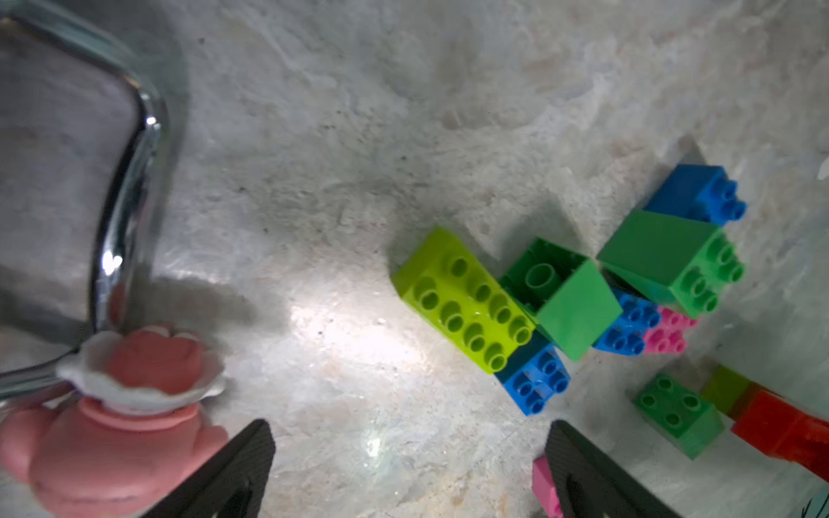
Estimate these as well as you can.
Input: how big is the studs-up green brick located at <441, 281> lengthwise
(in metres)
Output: 0.064
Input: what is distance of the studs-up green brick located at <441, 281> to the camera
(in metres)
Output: 0.115
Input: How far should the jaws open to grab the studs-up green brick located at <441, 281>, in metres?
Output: 0.030
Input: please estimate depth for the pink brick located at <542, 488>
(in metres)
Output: 0.207
